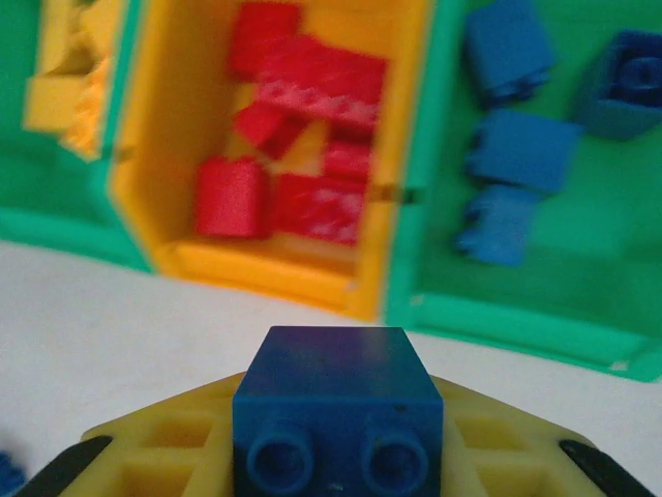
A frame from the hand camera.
**Roughly how far is the surface at [139, 163] from the smooth blue held brick @ [331, 409] in the actual scene? Give it in cm.**
15.4

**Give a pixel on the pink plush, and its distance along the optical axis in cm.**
Can't see any pink plush.

